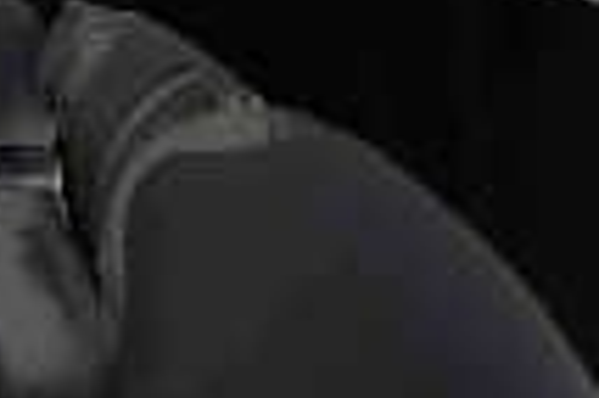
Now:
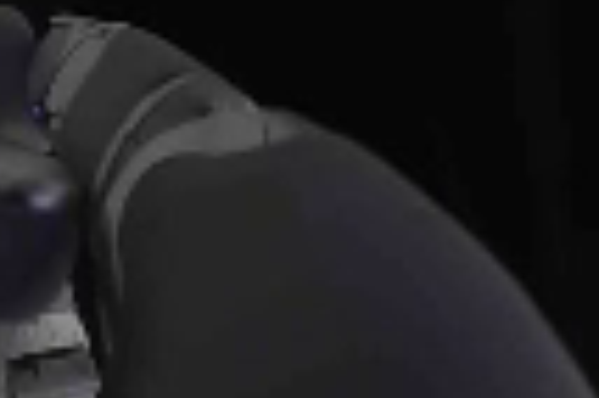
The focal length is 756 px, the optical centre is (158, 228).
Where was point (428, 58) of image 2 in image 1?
out of view
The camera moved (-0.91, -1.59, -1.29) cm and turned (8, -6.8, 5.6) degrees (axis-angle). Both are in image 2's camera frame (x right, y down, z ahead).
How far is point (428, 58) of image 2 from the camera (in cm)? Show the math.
Match in image 1: out of view, so can't triangulate
Estimated depth ≈ 89.2 cm
